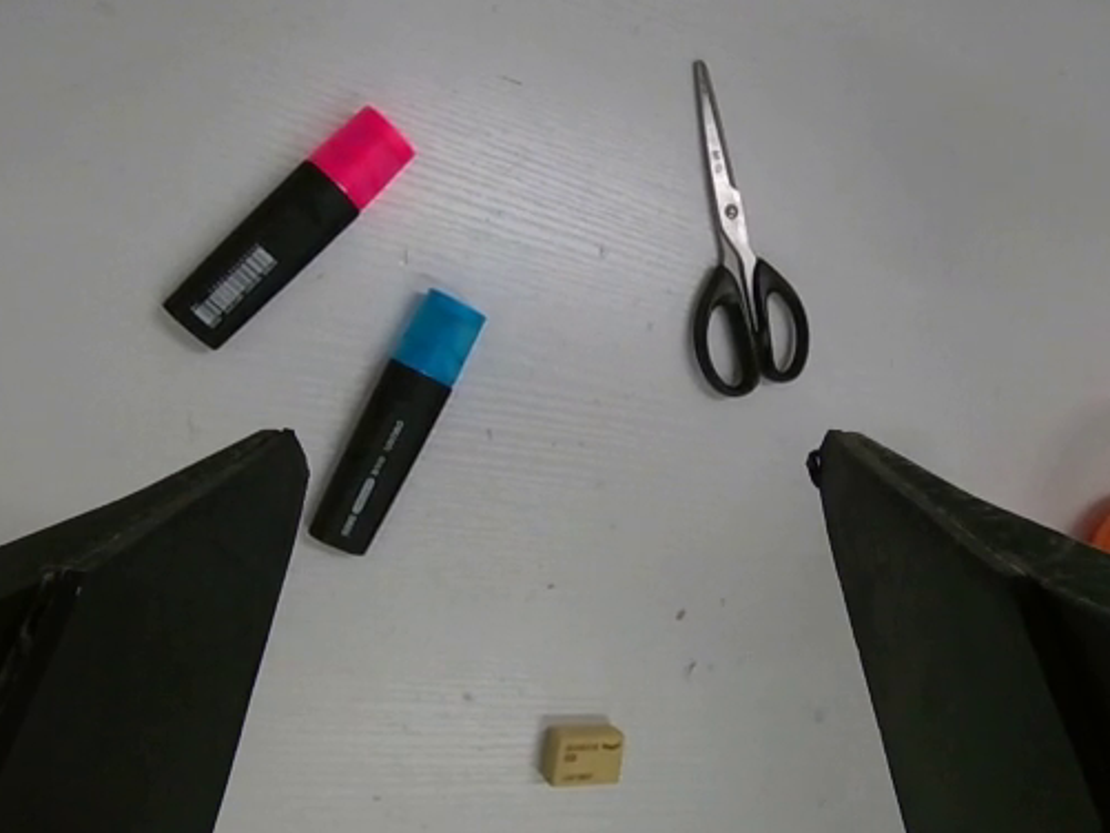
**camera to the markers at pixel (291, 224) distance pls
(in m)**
0.31

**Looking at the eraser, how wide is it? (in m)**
0.03

